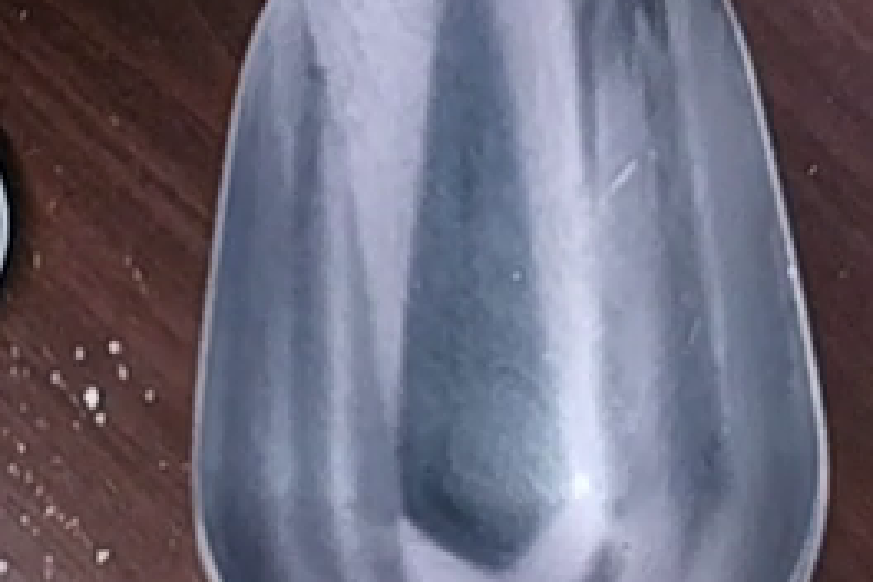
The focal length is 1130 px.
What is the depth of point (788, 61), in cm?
38.8
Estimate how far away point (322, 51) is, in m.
0.130
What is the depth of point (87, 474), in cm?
29.2
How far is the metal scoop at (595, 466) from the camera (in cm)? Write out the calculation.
Actual span ≈ 6.0 cm
Opposite edges: (196, 466), (825, 466)
Apparent span = 825 − 196 = 629 px
Depth = focal length × actual span ÷ apparent span = 1130 × 6.0 ÷ 629 = 10.8 cm
